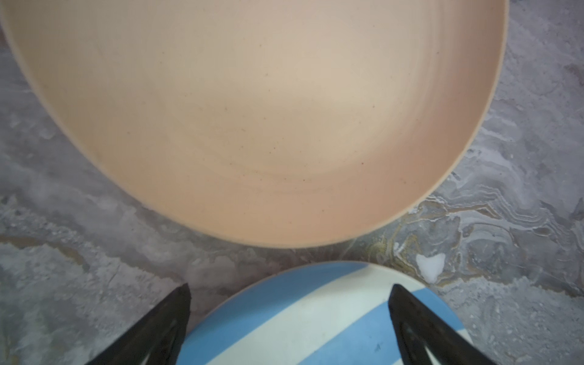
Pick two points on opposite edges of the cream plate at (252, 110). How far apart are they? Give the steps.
Physical size ≈ 16.7 cm
Edge pixels: (57, 124), (480, 124)
Size in the image = 480 - 57 = 423 px
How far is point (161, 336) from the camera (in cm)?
7.2
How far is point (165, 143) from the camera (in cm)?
9.2
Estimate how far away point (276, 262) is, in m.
0.11
